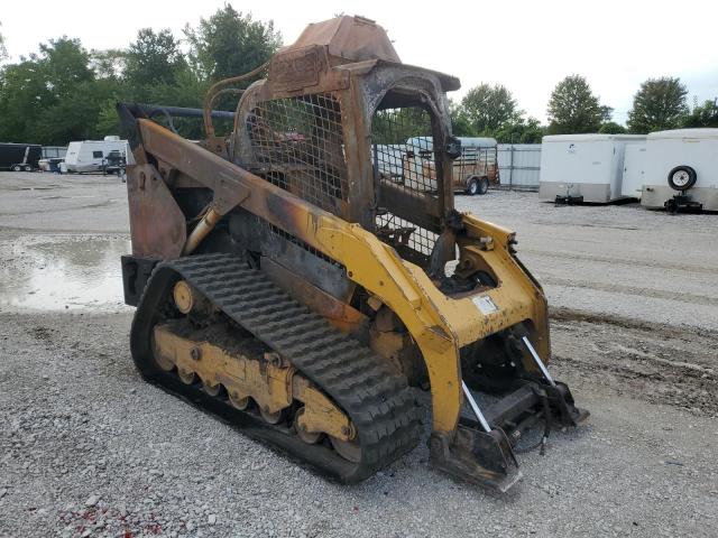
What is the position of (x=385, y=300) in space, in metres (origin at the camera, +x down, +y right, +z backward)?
(0.18, 0.15, -3.41)

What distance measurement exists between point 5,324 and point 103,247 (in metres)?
5.23

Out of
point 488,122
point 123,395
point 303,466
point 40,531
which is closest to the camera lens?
point 40,531

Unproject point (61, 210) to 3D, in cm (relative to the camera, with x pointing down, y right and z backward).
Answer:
(-178, -903, -1823)

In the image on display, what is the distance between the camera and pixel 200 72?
48.4m

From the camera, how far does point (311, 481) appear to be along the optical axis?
3400mm

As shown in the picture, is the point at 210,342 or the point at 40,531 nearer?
the point at 40,531

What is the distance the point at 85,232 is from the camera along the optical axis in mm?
13344

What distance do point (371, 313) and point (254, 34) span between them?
42552 mm

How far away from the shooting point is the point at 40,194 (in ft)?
78.8

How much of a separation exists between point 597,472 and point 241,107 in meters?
3.48

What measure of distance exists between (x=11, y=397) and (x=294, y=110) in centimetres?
296

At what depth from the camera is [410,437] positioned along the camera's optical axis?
135 inches

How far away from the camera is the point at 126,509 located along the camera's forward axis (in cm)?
310

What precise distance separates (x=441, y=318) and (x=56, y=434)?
2607mm

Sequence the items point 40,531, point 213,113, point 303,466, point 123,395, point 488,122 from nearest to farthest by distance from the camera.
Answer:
point 40,531, point 303,466, point 123,395, point 213,113, point 488,122

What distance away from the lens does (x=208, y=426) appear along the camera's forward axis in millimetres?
4012

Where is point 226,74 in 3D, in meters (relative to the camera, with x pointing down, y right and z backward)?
(-13.24, -9.04, -40.94)

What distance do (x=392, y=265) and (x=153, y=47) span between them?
60.1 m

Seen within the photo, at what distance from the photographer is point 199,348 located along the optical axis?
4188mm

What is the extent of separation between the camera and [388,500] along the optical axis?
3.27 m

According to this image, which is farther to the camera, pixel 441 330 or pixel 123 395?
pixel 123 395

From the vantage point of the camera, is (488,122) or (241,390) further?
(488,122)
